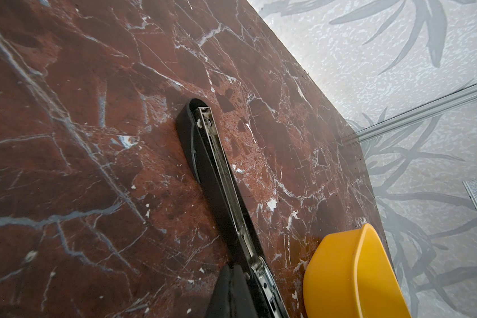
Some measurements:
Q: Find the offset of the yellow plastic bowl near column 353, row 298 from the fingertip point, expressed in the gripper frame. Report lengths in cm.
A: 11.6 right; 9.4 down; 4.6 forward
